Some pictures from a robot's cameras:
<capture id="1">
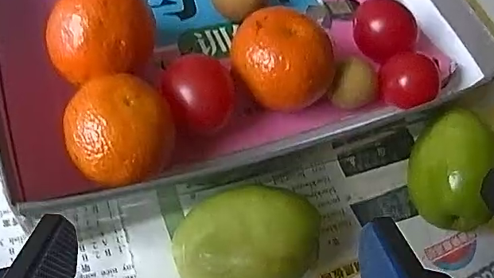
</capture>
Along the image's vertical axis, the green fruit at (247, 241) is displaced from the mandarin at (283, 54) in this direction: down.
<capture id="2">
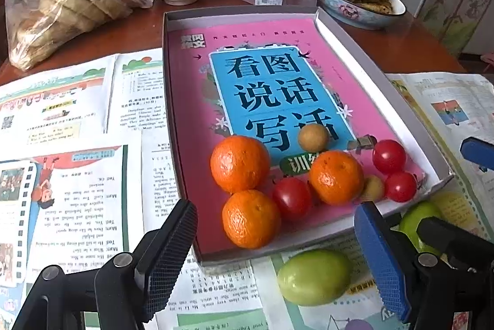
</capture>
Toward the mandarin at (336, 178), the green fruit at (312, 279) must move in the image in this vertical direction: up.
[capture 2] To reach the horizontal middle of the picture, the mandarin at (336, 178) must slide left.
